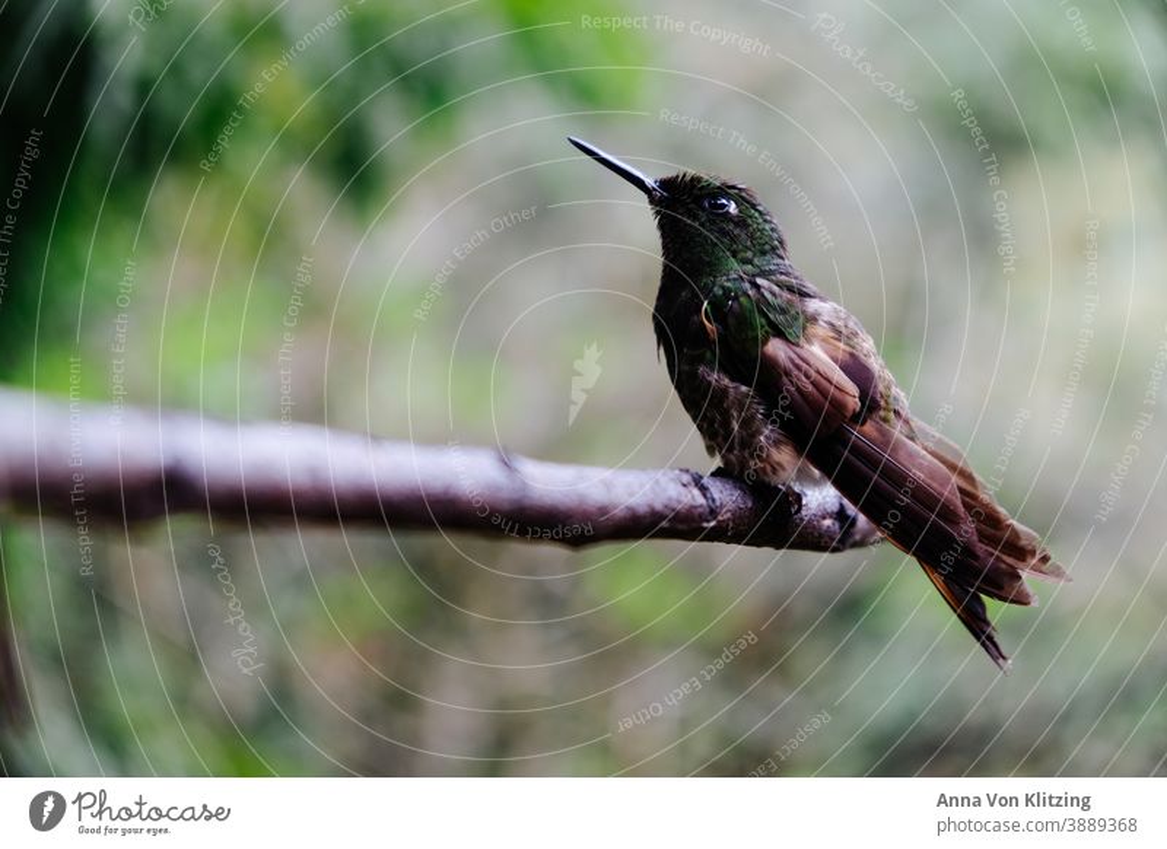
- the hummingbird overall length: 115mm
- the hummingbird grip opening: 33mm
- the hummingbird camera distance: 301mm
